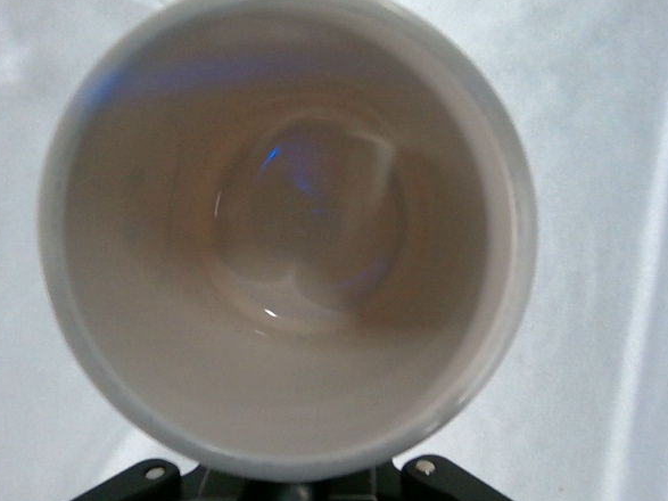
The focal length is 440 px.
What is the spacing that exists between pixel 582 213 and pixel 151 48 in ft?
0.903

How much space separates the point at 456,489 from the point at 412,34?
0.646ft

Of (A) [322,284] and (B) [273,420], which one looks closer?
(B) [273,420]

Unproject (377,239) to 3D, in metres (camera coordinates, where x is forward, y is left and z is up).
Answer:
(0.179, -0.018, 0.004)

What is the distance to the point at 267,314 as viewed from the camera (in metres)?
0.177

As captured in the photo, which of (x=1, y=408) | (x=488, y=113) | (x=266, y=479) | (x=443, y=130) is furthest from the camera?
(x=1, y=408)

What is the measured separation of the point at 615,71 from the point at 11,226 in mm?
389

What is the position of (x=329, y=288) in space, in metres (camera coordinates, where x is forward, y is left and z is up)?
(0.182, 0.002, -0.016)

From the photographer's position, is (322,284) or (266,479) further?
(322,284)

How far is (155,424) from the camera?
0.091 meters

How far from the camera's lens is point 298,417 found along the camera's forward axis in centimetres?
11.0

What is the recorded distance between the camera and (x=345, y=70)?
0.409 feet

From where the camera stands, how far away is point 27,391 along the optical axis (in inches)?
10.35

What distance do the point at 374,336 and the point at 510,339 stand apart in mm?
67

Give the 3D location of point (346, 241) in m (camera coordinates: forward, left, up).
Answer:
(0.181, -0.005, 0.003)

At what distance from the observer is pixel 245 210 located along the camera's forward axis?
6.97 inches

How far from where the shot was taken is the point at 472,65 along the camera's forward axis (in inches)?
10.24

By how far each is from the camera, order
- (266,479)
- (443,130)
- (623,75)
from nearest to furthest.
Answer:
(266,479), (443,130), (623,75)

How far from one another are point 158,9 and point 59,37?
0.061 meters

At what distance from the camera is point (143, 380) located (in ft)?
0.326

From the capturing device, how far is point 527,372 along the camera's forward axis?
0.926 feet

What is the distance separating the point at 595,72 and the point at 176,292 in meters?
0.291

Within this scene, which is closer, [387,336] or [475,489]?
[475,489]
